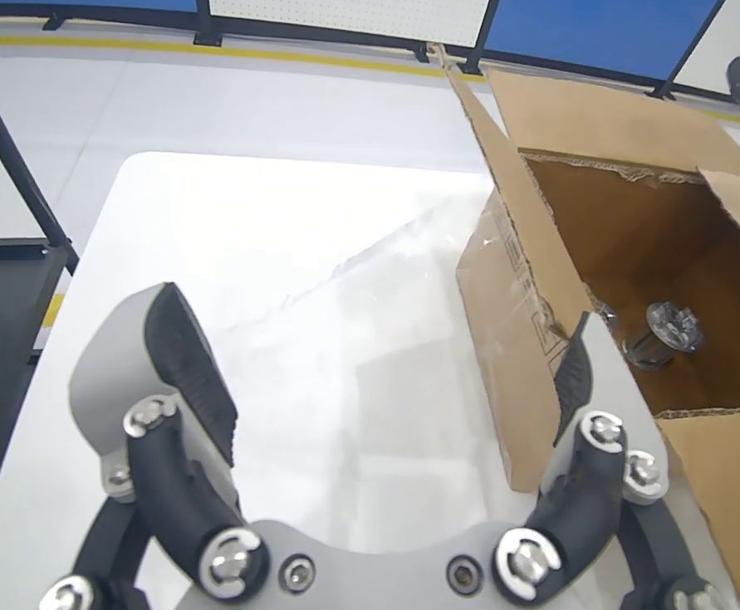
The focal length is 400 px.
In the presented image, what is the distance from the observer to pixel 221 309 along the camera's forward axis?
0.380 metres

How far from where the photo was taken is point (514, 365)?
31.7cm

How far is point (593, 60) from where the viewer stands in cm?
237.6

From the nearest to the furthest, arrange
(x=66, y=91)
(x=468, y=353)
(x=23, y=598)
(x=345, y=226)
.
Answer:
(x=23, y=598)
(x=468, y=353)
(x=345, y=226)
(x=66, y=91)

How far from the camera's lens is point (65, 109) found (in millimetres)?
1538

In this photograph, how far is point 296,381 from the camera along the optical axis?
0.348m

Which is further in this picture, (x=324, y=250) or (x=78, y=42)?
(x=78, y=42)

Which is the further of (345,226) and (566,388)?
(345,226)

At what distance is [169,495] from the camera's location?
69 mm

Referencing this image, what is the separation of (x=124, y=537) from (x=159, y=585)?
0.790 ft

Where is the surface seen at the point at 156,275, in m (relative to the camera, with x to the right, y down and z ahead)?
(-0.211, -0.029, 0.391)

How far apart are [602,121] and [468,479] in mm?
352

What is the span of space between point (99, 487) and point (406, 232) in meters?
0.380

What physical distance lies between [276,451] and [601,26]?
2979 millimetres

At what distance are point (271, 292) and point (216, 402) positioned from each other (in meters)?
0.301

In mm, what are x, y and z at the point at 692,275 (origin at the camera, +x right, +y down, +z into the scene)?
(380, -35, 445)

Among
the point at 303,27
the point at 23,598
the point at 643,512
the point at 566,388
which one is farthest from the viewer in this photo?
the point at 303,27

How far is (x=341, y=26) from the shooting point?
6.769ft

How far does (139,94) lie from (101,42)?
1.821 ft

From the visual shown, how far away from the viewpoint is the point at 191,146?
5.004 ft

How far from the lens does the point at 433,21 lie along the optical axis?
2105 mm

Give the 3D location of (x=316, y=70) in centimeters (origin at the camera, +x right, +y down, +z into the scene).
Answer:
(-28.1, -123.2, 204.2)

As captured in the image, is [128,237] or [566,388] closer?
[566,388]
